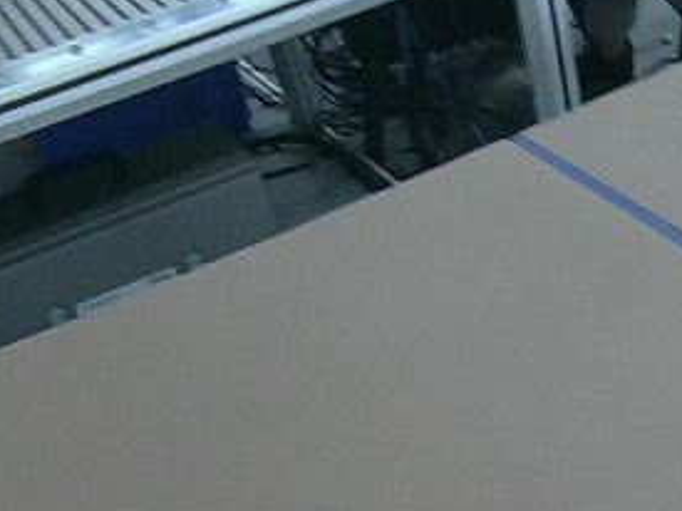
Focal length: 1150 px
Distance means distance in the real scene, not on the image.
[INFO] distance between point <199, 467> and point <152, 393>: 7 cm
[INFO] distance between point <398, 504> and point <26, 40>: 91 cm
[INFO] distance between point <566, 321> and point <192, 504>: 20 cm
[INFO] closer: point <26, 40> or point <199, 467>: Point <199, 467>
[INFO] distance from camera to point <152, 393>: 60 cm
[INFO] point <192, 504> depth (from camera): 52 cm
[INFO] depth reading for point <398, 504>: 48 cm
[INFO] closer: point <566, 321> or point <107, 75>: Point <566, 321>
